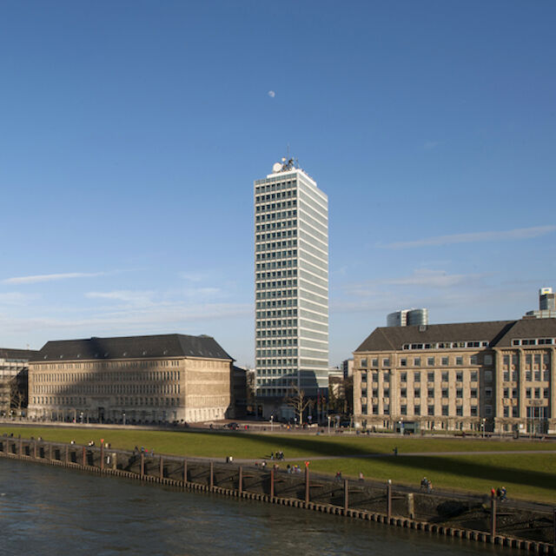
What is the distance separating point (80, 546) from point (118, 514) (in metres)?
13.7

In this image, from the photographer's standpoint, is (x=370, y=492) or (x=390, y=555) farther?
(x=370, y=492)

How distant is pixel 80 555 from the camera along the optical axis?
6328 centimetres

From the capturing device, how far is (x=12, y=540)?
6806 centimetres

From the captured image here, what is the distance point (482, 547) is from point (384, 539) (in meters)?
9.55

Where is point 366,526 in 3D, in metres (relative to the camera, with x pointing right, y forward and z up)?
(9.63, 73.12, -27.17)

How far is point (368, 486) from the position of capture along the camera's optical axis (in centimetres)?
7869

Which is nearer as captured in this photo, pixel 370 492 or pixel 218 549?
pixel 218 549

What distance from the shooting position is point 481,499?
69.8m

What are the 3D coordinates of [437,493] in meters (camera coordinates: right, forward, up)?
(17.54, 73.69, -23.75)

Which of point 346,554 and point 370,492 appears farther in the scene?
point 370,492

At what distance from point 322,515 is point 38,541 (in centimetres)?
3161

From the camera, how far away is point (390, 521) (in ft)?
242

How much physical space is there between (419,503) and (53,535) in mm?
39180

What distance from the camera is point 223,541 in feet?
222

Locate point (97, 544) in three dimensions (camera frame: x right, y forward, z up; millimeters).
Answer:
(-18016, 66938, -26611)

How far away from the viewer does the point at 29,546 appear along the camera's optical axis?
2608 inches

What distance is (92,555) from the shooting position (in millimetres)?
63375

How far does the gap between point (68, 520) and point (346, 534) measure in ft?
105

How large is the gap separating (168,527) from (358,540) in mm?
21094

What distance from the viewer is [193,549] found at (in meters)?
65.2
